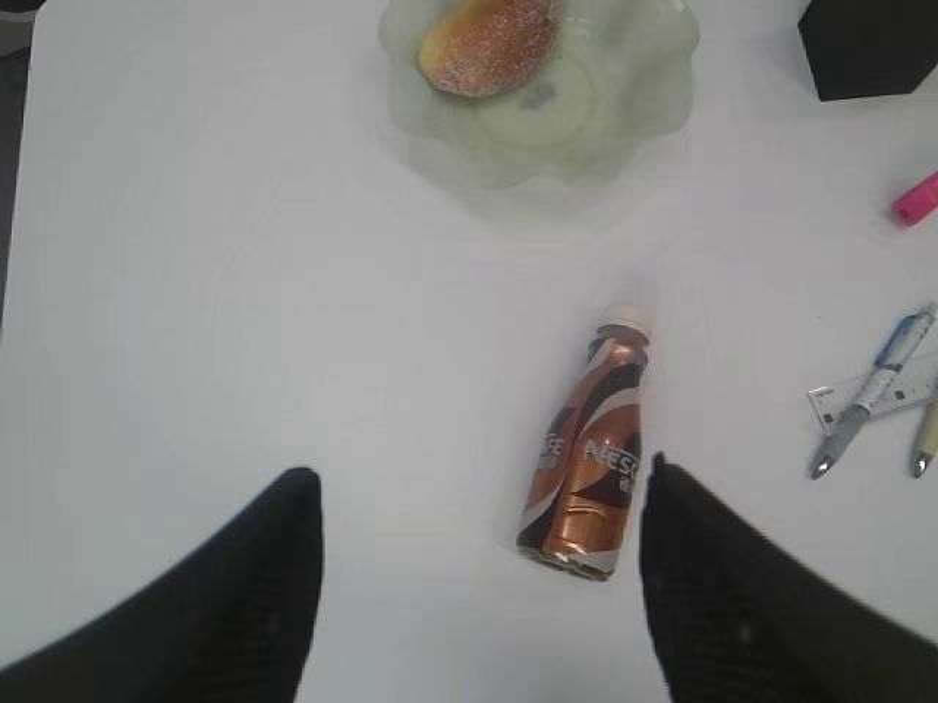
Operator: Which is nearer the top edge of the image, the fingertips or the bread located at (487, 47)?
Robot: The bread located at (487, 47).
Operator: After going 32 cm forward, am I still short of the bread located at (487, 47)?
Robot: Yes.
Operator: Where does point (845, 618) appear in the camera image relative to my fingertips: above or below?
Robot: Below.
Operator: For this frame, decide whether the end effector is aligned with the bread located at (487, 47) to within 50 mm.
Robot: No.
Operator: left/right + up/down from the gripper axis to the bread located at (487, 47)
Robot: 0.7 cm right, 7.4 cm up.
